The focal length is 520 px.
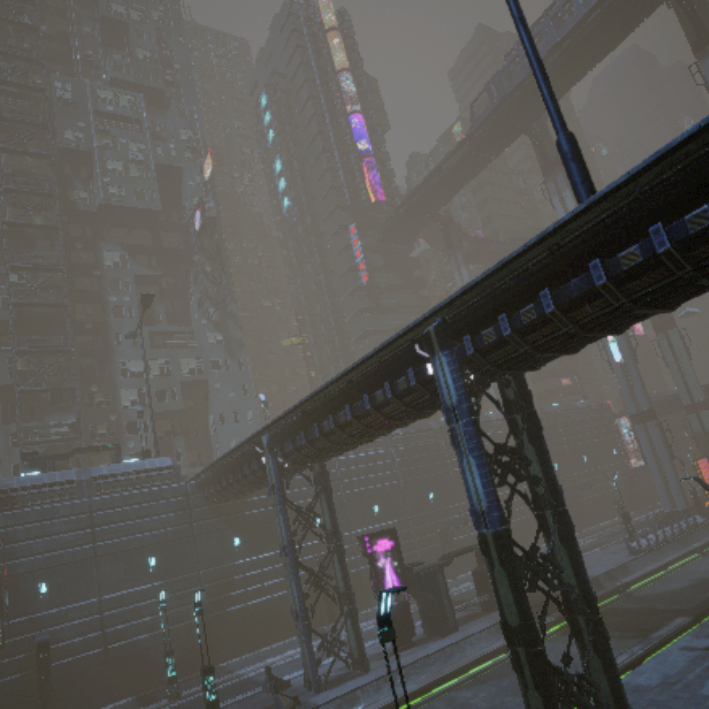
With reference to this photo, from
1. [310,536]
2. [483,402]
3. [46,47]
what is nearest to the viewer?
[310,536]

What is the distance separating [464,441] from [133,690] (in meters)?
28.6

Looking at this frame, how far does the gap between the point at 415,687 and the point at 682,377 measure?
46.7 meters

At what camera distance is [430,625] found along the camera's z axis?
27.4 meters

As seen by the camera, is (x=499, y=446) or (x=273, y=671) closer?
(x=499, y=446)

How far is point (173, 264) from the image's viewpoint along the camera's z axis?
198 feet

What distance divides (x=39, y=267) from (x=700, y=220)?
51.9 meters

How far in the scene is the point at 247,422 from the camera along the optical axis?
54.9 meters

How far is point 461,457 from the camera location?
1450 centimetres

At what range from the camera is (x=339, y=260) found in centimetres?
6960

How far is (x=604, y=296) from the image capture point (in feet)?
37.5

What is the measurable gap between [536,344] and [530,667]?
26.7 feet

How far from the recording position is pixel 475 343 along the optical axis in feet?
45.8

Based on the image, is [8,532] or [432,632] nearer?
[432,632]

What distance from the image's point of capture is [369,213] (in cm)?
7447

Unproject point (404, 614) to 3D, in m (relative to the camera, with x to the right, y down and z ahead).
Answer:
(2.66, 13.78, 26.54)

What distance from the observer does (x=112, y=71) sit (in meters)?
61.0

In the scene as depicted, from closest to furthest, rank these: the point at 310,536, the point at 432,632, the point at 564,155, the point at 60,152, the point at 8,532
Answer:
the point at 564,155
the point at 432,632
the point at 8,532
the point at 310,536
the point at 60,152

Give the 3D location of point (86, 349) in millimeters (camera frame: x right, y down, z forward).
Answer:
(-25874, -349, 50462)

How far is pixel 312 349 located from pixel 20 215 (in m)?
36.0

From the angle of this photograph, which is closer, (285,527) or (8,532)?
(285,527)

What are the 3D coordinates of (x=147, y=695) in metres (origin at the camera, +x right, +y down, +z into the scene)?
(-12.00, 19.85, 29.15)

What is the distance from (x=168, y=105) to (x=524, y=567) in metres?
68.5
